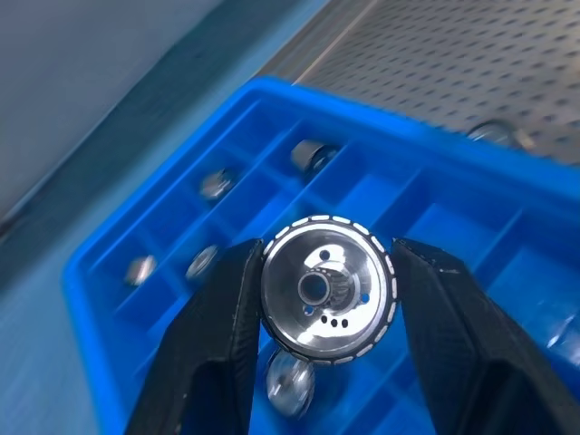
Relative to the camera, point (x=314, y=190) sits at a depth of 9.4 in.
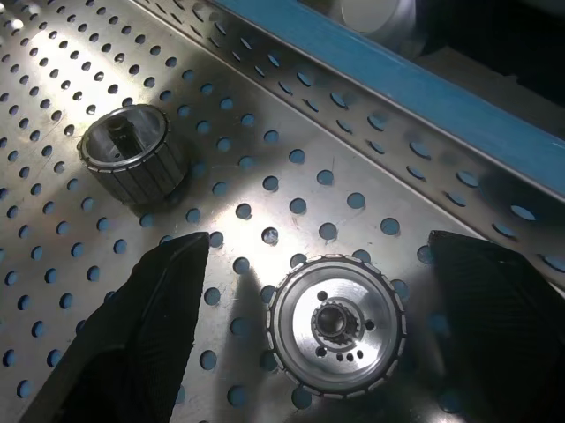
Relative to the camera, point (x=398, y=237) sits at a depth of 4.6 in.
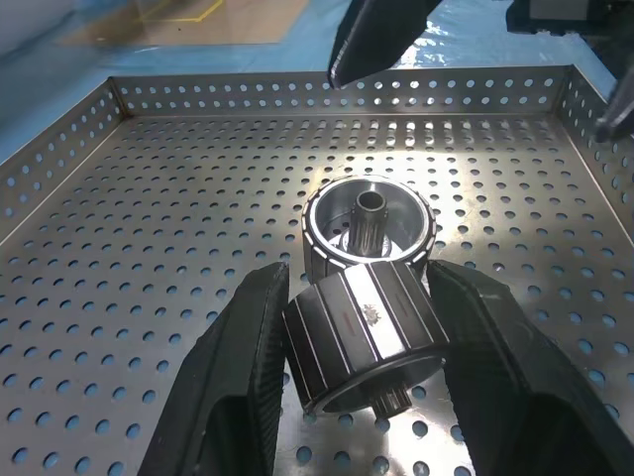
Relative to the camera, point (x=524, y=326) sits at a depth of 2.7 in.
